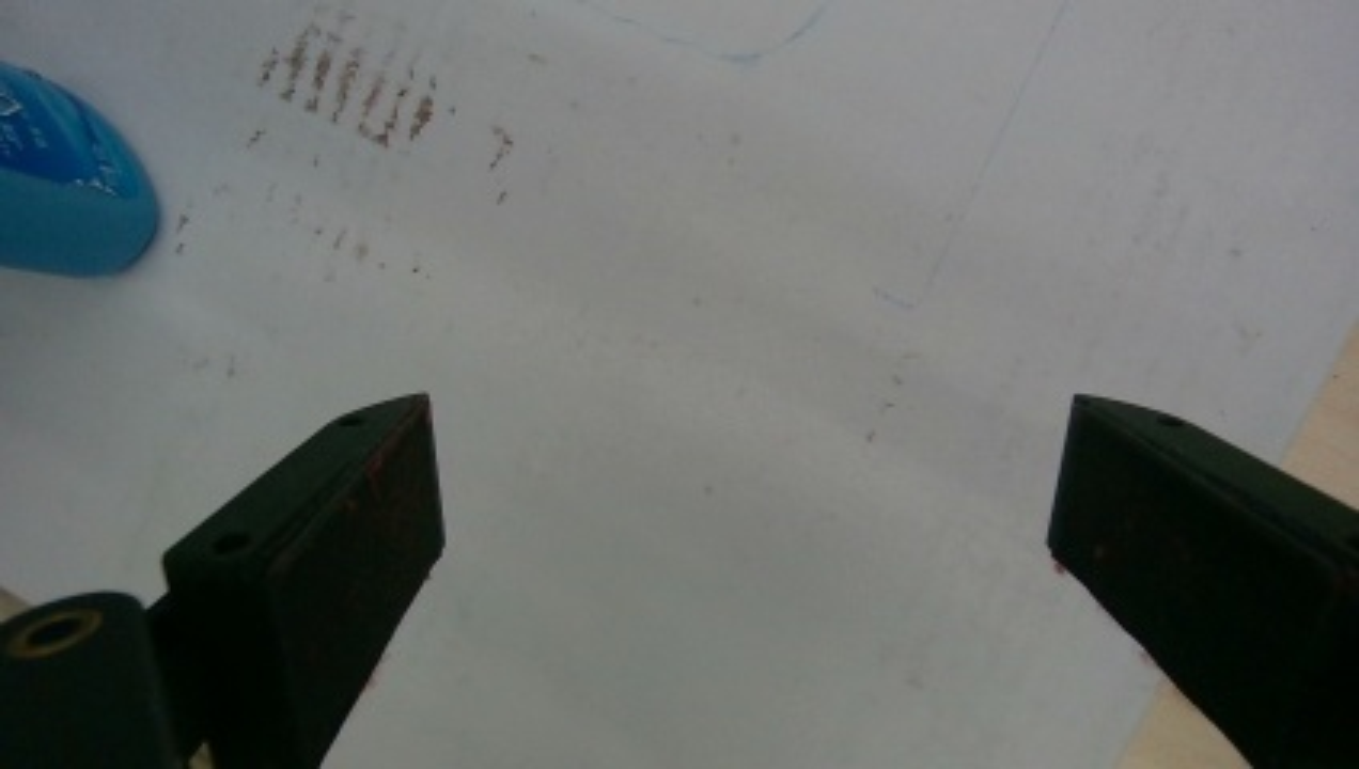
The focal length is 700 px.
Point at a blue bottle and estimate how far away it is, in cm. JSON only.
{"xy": [78, 200], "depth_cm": 25.0}
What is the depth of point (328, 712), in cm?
6.8
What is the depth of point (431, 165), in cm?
26.3
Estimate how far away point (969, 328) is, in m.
0.24
